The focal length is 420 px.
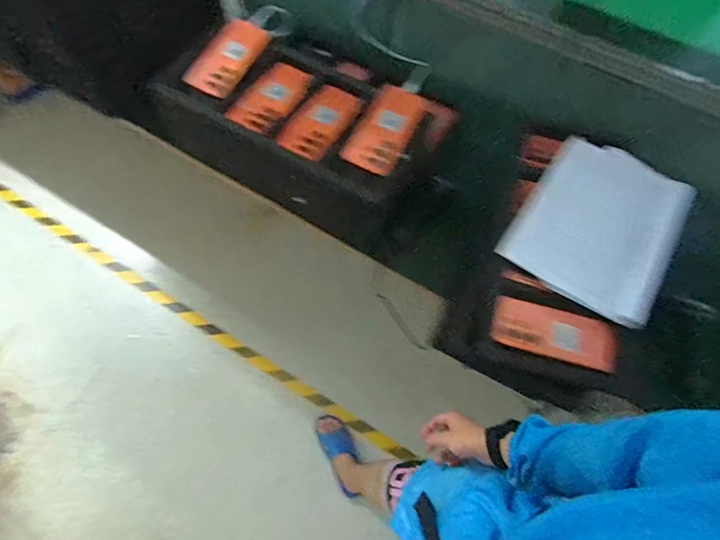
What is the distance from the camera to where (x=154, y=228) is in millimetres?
1561

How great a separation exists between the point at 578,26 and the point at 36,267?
187.9 centimetres

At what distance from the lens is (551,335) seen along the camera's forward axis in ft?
2.043

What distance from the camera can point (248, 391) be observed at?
1400 mm

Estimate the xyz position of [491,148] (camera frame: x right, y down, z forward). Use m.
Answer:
(0.231, -0.213, 0.741)

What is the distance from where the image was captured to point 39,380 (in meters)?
1.379

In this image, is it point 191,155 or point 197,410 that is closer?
point 191,155

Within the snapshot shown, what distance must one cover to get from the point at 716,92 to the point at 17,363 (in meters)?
2.052

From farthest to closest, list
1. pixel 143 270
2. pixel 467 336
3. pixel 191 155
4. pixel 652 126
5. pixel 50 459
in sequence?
pixel 143 270
pixel 50 459
pixel 652 126
pixel 191 155
pixel 467 336

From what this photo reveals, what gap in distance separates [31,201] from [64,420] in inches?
34.23

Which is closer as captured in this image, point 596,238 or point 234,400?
point 596,238

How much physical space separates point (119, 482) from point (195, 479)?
228 millimetres

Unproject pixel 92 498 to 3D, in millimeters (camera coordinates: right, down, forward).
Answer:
(-805, 688, 1267)

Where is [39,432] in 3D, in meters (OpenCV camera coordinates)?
(-0.989, 0.502, 1.298)

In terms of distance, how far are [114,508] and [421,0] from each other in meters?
1.762

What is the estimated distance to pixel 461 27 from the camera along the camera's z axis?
1.210 m

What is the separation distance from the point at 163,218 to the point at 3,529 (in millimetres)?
1028

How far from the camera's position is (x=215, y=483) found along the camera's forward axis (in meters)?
1.318

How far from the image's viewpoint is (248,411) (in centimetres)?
138.6

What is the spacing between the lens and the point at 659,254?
61.7cm

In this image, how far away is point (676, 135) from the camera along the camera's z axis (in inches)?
40.55

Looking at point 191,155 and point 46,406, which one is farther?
point 46,406

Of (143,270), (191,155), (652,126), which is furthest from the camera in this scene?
(143,270)
